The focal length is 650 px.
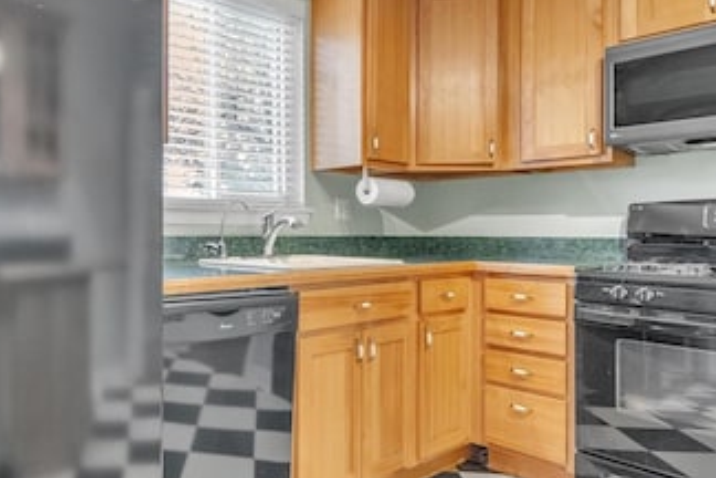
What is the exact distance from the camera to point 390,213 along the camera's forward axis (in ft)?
12.2

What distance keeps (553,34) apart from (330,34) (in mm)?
992

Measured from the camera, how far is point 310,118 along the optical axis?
322 centimetres

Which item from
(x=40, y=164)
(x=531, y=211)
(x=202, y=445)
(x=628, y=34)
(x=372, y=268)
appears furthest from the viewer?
(x=531, y=211)

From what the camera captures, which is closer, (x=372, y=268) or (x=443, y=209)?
(x=372, y=268)

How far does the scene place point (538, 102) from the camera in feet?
10.6

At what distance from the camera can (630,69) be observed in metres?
2.94

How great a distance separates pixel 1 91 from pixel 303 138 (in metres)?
2.23

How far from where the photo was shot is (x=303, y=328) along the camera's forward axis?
2.13 metres

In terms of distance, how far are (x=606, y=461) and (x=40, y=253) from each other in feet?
7.46

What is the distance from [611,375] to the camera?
2629mm

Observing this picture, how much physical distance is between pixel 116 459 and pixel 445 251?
8.89 feet

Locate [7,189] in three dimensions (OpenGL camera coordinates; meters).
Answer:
(-0.60, 0.09, -1.03)

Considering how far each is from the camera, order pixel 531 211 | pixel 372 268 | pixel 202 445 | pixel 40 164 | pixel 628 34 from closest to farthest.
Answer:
pixel 40 164 → pixel 202 445 → pixel 372 268 → pixel 628 34 → pixel 531 211

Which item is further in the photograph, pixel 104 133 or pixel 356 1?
pixel 356 1

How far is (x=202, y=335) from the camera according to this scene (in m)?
1.73

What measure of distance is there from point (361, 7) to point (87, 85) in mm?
2101

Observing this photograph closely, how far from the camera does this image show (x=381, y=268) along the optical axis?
2.49 meters

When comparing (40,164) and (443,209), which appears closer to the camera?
(40,164)

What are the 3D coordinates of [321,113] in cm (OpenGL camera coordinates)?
(-19, 61, -320)

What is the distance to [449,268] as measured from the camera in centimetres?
290

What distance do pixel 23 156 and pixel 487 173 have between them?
279 centimetres

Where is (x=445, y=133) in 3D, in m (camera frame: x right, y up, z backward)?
(0.40, 0.51, -3.35)
